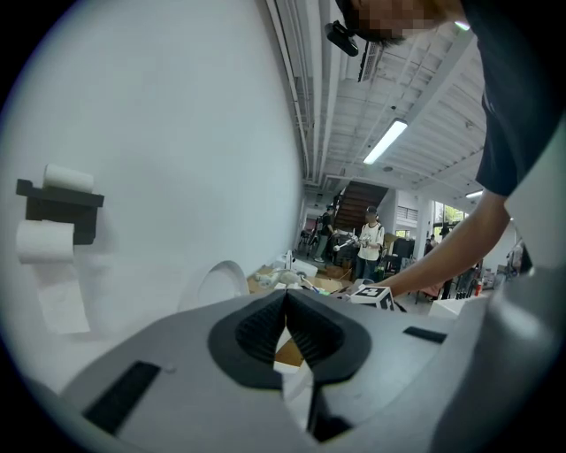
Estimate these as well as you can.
Q: I'd like the distance from the camera to the spot at pixel (x=276, y=262). [centimetres] A rough figure will do.
A: 146 cm
Q: Which is nearer in depth, the spot at pixel (x=168, y=157) or the spot at pixel (x=264, y=233)?
A: The spot at pixel (x=168, y=157)
Q: How far into the scene is the spot at pixel (x=183, y=253), counting from the camera? [centimetres] A rough figure will do.
A: 42 cm
Q: Can you tell me which is farther away, the spot at pixel (x=346, y=142) or the spot at pixel (x=225, y=176)?
A: The spot at pixel (x=346, y=142)
Q: What distance separates the spot at pixel (x=193, y=224) from the camera? [centimetres] A rough figure will do.
A: 45 cm
